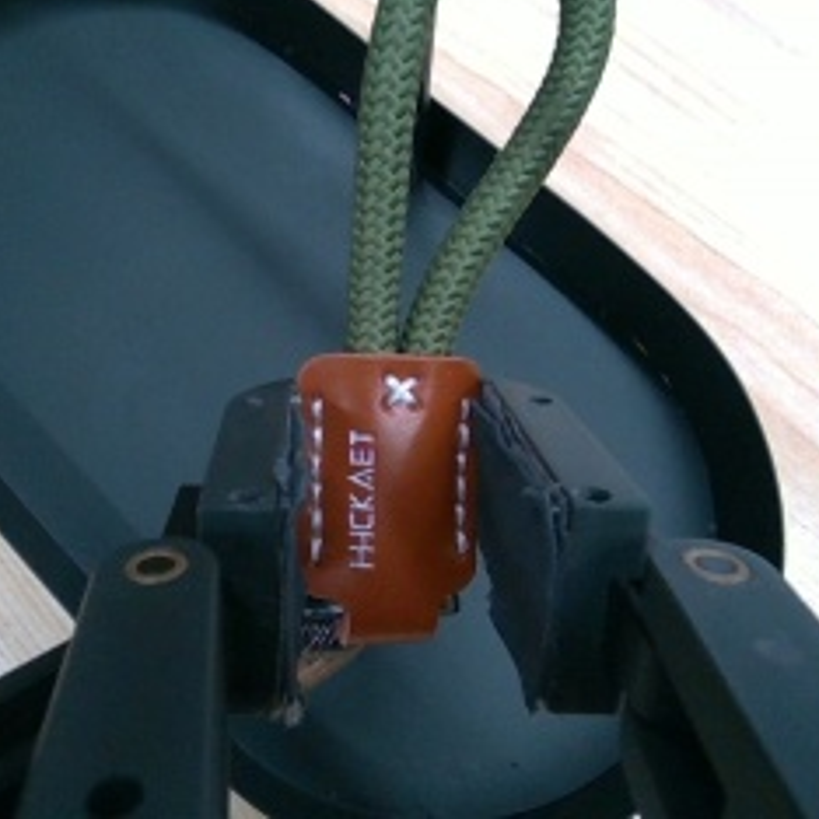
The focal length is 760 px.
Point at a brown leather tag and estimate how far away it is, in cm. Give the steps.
Pixel: (383, 530)
Edges: (388, 358), (388, 638)
Apparent size = 638 − 358 = 280 px
Actual size ≈ 3.6 cm
Depth = focal length × actual size / apparent size = 760 × 3.6 / 280 = 9.8 cm
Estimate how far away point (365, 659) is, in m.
0.191
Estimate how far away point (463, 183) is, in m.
0.215
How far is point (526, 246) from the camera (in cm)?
21.3
